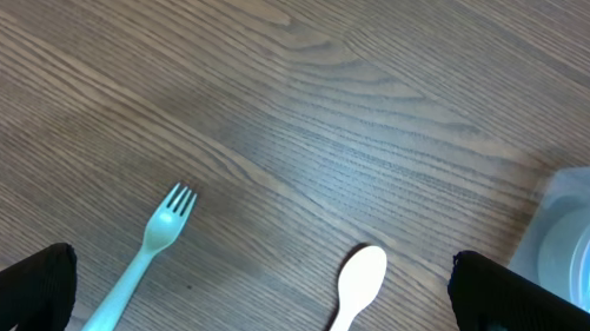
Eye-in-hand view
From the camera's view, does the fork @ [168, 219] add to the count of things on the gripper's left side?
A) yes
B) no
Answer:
A
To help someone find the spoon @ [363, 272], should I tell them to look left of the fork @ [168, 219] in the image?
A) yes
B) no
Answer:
B
